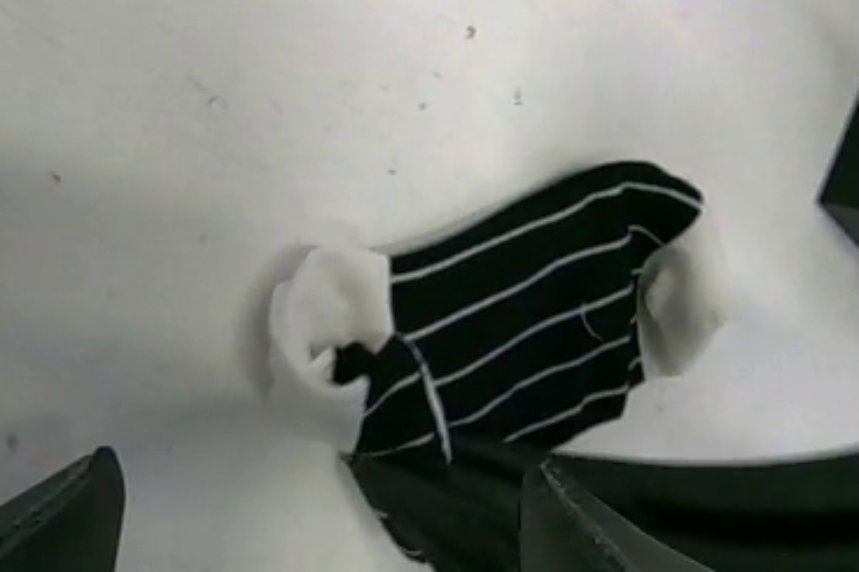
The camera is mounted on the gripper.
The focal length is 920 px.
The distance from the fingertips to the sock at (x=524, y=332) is 0.124 metres.
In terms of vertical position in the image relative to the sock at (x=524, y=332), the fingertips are further down.
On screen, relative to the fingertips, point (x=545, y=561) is lower.
